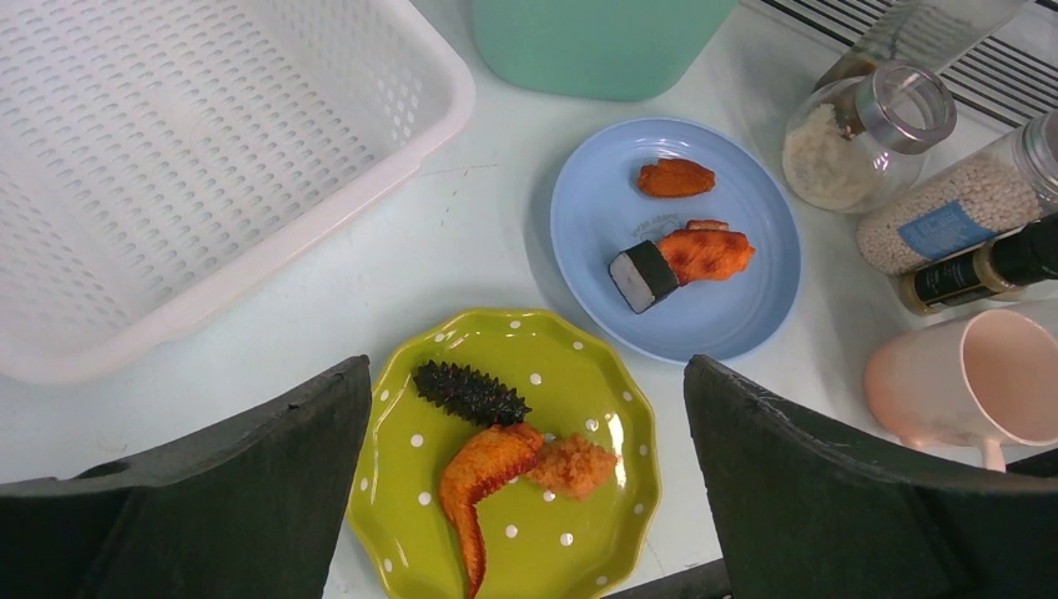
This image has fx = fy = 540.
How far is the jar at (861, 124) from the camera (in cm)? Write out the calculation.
True span ~ 9.7 cm
Edges: (836, 81), (900, 193)
Span in pixels = sqrt((900 - 836)**2 + (193 - 81)**2) = 129 px
Depth = focal length * true span / span in pixels = 540 * 9.7 / 129 = 40.6 cm
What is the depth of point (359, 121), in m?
0.388
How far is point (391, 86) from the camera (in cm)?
34.5
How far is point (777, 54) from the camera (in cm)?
50.3
